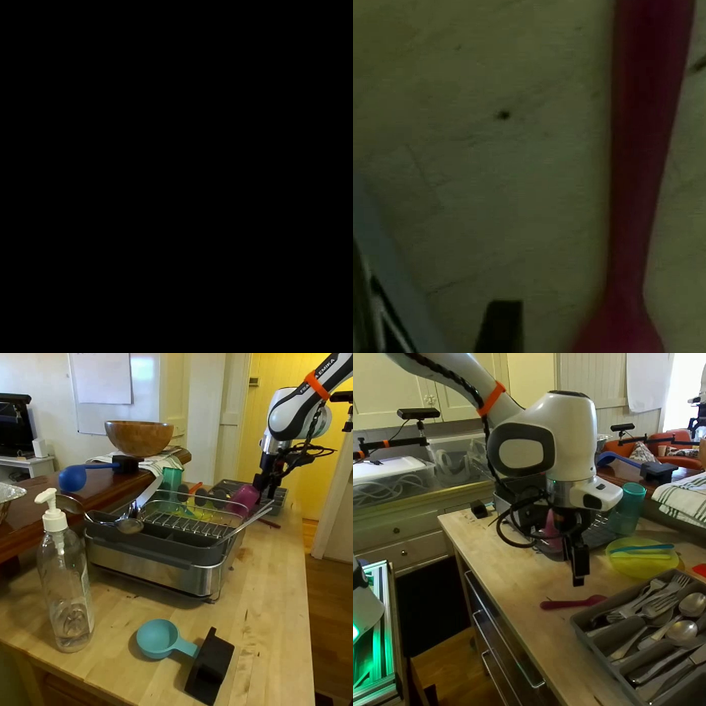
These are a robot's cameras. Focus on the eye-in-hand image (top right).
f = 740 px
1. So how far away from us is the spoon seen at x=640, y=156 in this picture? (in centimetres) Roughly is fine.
The depth is 22 cm.
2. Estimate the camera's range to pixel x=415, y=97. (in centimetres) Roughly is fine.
Roughly 22 cm.
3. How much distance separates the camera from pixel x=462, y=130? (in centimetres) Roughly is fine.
Maybe 22 cm.
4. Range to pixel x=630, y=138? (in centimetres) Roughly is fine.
That's 22 cm.
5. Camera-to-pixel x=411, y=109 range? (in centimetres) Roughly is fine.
It's roughly 22 cm from the lens.
